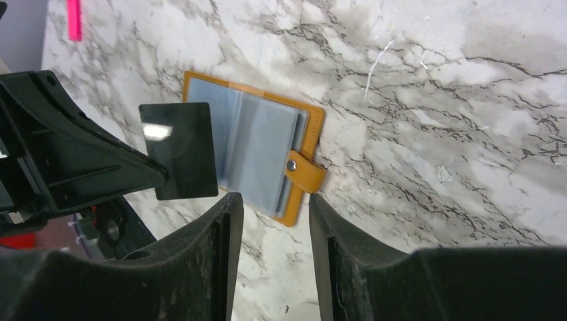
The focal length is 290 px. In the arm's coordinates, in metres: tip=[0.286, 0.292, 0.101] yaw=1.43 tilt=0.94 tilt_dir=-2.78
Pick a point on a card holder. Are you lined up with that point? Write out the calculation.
Card holder: at (266, 125)
Where the gripper would land if lowered vertically: (341, 177)
Offset right in the picture ≈ -0.058 m
Offset up in the picture ≈ 0.041 m
Picture right, in the arm's axes = (cos(yaw), sin(yaw)) = (cos(1.43), sin(1.43)) = (0.140, 0.990)
Picture up, in the arm's axes = (-sin(yaw), cos(yaw)) = (-0.990, 0.140)
Move = offset right * picture right + offset up * picture up = -0.058 * (0.140, 0.990) + 0.041 * (-0.990, 0.140) = (-0.049, -0.052) m
Target = tip + move = (0.286, 0.292) + (-0.049, -0.052) = (0.237, 0.240) m
Distance to move = sqrt((-0.049)^2 + (-0.052)^2) = 0.071 m
Lined up (within 0.02 m)? 0.071 >= 0.02, so no
